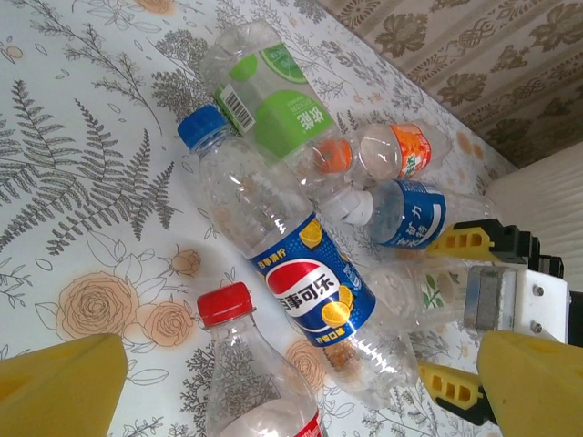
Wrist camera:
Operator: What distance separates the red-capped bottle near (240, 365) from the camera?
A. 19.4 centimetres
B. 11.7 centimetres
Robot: A
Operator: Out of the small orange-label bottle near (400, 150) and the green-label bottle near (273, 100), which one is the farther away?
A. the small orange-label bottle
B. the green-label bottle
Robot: A
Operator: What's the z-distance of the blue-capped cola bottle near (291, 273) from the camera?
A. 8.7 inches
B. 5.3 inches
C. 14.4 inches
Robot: A
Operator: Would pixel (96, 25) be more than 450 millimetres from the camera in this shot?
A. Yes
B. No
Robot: B
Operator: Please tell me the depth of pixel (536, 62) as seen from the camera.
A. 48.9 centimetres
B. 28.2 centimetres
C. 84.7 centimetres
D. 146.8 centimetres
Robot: A
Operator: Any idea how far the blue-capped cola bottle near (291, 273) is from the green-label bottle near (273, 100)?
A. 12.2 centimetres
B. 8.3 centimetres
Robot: A
